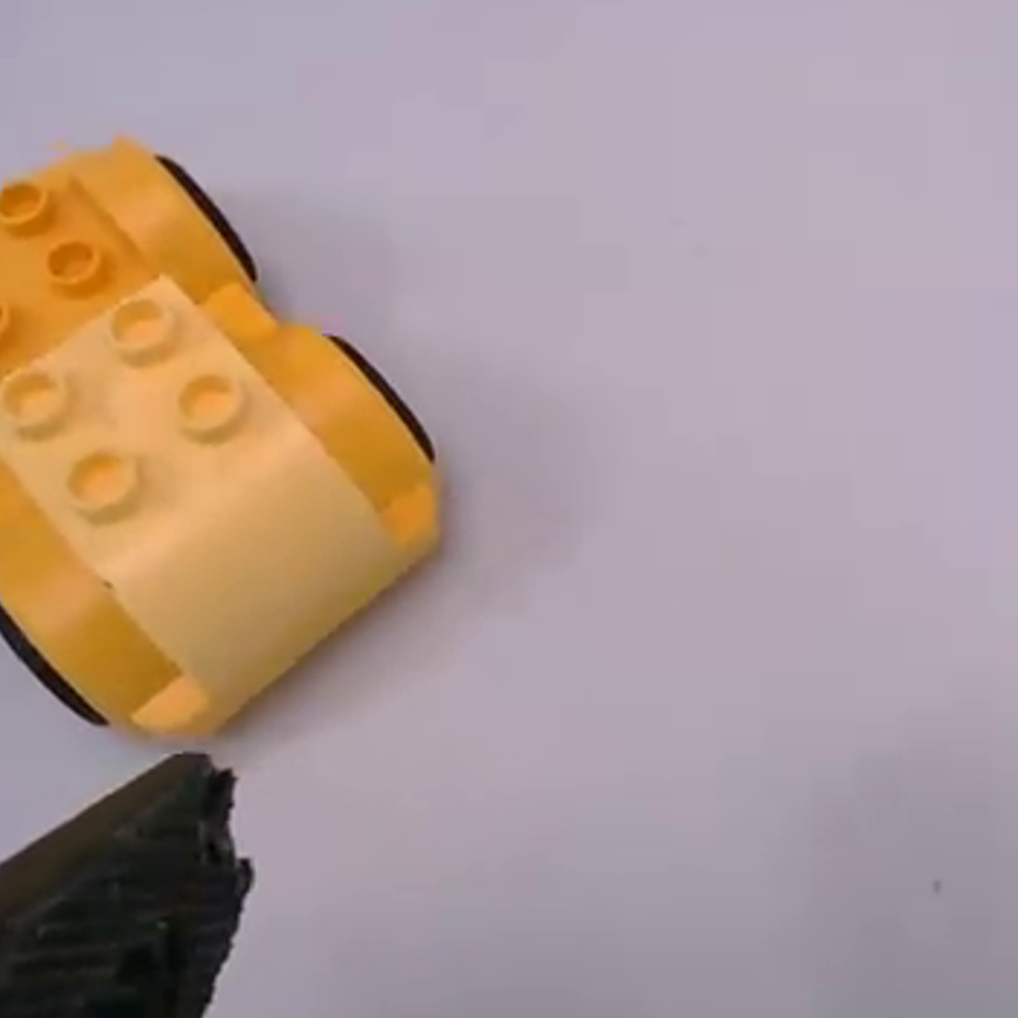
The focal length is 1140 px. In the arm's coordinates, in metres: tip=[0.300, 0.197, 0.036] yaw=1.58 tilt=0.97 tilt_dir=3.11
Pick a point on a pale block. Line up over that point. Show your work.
Pale block: at (192, 474)
Where the gripper would land: (656, 906)
Error right in the image ≈ -0.063 m
Error up in the image ≈ 0.049 m
Image right, in the arm's axes = (cos(yaw), sin(yaw)) = (cos(1.58), sin(1.58)) = (-0.009, 1.000)
Image up, in the arm's axes = (-sin(yaw), cos(yaw)) = (-1.000, -0.009)
Move = error right × image right + error up × image up = -0.063 × (-0.009, 1.000) + 0.049 × (-1.000, -0.009) = (-0.048, -0.063) m
Goal = tip + move = (0.300, 0.197) + (-0.048, -0.063) = (0.252, 0.134) m
Distance to move = √((-0.048)² + (-0.063)²) = 0.079 m
Already lined up (within 0.02 m)? 0.079 ≥ 0.02, so no
